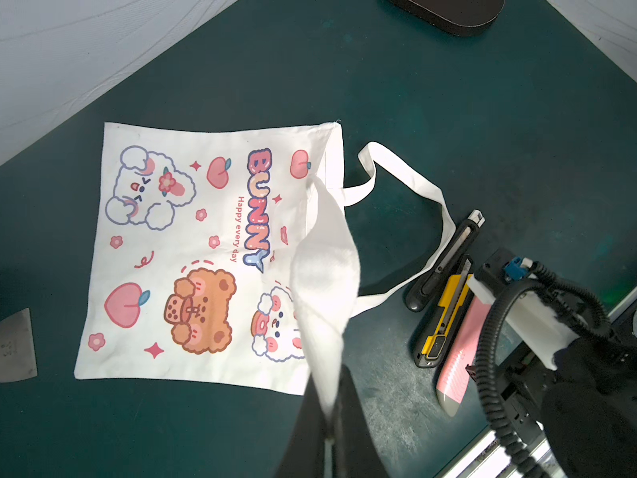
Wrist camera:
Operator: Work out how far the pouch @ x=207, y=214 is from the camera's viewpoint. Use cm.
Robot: 40.7 cm.
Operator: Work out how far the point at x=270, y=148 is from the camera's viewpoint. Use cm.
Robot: 41.6 cm.
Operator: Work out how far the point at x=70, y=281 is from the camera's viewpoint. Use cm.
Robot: 41.1 cm.
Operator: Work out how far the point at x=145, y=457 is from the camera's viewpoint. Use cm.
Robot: 36.7 cm.
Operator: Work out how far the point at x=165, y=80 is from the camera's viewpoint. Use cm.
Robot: 45.0 cm.
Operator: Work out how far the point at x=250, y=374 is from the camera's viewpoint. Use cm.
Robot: 36.8 cm.
